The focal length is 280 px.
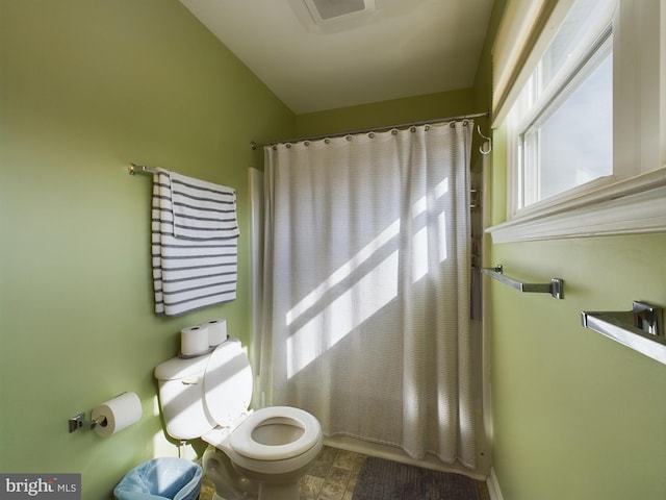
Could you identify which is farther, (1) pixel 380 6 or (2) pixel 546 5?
(1) pixel 380 6

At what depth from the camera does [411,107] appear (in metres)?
2.21

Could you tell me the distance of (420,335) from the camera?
159 centimetres

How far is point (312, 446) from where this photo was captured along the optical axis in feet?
3.97

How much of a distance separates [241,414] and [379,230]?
4.15ft

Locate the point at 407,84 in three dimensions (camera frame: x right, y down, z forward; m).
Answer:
(0.55, -1.23, 2.05)

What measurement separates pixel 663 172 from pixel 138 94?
5.33 feet

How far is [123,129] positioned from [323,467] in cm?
200

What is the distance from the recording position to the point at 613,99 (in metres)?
0.58

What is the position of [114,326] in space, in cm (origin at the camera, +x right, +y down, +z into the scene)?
(-87, 31, 110)

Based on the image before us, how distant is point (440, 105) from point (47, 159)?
232cm

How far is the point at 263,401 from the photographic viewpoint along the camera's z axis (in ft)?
6.28

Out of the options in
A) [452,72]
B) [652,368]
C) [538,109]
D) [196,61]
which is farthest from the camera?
[452,72]

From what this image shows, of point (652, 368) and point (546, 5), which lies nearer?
point (652, 368)

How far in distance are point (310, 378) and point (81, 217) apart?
148cm

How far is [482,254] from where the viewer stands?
5.08 ft

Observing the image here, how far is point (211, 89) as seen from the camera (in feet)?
5.19

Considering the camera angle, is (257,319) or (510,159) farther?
(257,319)

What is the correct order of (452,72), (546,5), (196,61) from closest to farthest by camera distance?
(546,5)
(196,61)
(452,72)

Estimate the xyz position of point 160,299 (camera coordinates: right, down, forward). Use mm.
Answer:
(-779, 224, 1248)

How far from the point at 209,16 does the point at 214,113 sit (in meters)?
0.47

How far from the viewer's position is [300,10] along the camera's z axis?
1.41 metres

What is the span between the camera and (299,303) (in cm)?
182
